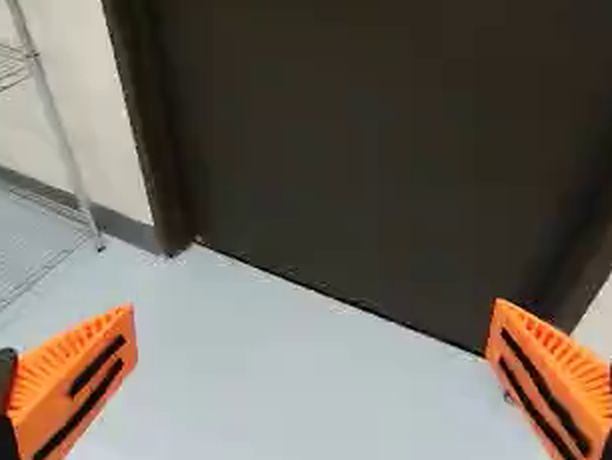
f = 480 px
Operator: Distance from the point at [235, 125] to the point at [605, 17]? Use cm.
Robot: 68.6
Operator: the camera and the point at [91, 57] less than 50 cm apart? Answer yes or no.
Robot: No.
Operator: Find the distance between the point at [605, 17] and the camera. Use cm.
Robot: 61.6
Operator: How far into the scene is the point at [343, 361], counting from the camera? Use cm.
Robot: 107.0
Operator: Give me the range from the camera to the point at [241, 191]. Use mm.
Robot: 1144
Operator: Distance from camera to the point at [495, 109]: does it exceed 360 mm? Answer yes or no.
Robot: Yes.
